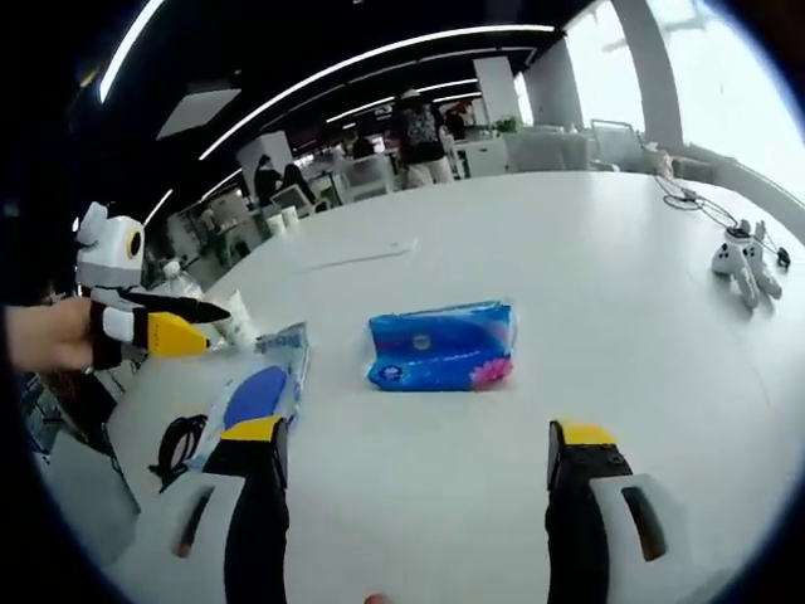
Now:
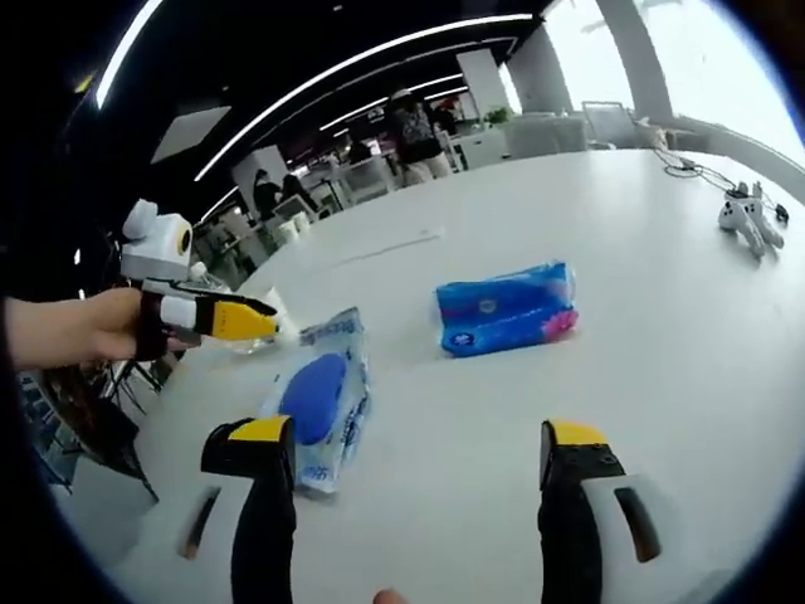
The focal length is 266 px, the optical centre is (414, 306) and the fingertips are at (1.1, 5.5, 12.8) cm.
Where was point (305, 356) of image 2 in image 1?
[255, 364]
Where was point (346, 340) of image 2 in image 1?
[290, 354]
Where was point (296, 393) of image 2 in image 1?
[240, 400]
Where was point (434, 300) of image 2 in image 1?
[367, 331]
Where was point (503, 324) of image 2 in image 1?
[435, 363]
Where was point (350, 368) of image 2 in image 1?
[288, 383]
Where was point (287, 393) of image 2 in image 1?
[233, 399]
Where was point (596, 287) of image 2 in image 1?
[558, 326]
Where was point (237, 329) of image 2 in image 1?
[170, 343]
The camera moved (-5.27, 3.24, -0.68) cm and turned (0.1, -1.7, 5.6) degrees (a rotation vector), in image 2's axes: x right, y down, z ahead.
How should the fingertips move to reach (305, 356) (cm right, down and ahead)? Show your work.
Same point in image 1: (255, 364)
Lens distortion: too large to triangulate
Estimated depth ≈ 30.8 cm
Right of the camera ≈ -13.7 cm
Down from the camera ≈ 6.2 cm
Offset = (right, down, depth) − fingertips = (-13.7, 6.2, 30.8) − (1.1, 5.5, 12.8) = (-14.8, 0.7, 18.0) cm
If I closed now, would that point be between the fingertips? no
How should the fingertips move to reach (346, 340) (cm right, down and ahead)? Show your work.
Same point in image 1: (290, 354)
Lens distortion: too large to triangulate
Estimated depth ≈ 29.7 cm
Right of the camera ≈ -7.8 cm
Down from the camera ≈ 3.9 cm
Offset = (right, down, depth) − fingertips = (-7.8, 3.9, 29.7) − (1.1, 5.5, 12.8) = (-8.9, -1.6, 16.9) cm
If I closed now, would that point be between the fingertips? no
